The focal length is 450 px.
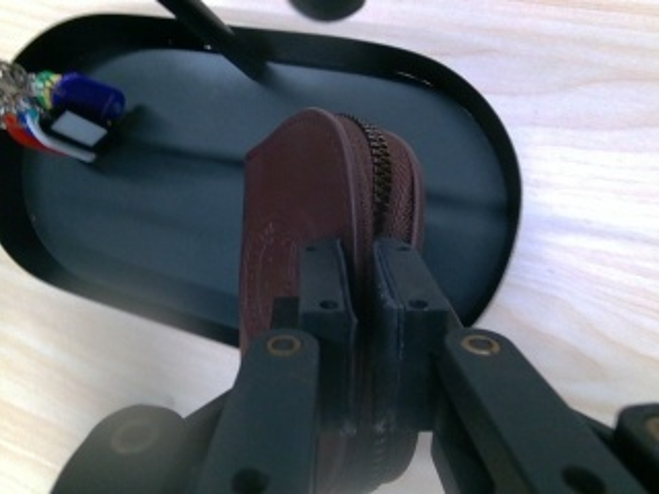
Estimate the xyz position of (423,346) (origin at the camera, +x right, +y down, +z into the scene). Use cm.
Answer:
(1.6, 1.7, 7.8)

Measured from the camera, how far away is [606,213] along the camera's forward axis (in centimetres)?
20.6

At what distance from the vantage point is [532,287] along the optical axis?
0.212 metres

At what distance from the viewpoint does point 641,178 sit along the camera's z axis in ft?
0.666

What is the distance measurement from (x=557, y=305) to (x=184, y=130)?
0.215 meters

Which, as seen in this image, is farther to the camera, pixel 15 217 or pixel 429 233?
pixel 15 217

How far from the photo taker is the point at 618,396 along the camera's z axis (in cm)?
20.4

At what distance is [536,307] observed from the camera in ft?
0.695

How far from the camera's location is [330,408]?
8.1 centimetres

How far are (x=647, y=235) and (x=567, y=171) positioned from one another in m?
0.044

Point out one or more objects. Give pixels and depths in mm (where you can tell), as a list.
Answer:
- black tray (484, 163): 216 mm
- brown zip pouch (332, 217)

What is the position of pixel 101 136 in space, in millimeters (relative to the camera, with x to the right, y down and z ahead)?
(-128, -62, 246)

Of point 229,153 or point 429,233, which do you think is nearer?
point 429,233

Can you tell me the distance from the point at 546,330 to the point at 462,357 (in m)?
0.165

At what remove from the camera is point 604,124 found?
206 millimetres

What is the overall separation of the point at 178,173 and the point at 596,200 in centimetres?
21.5

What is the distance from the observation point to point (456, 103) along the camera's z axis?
0.717ft
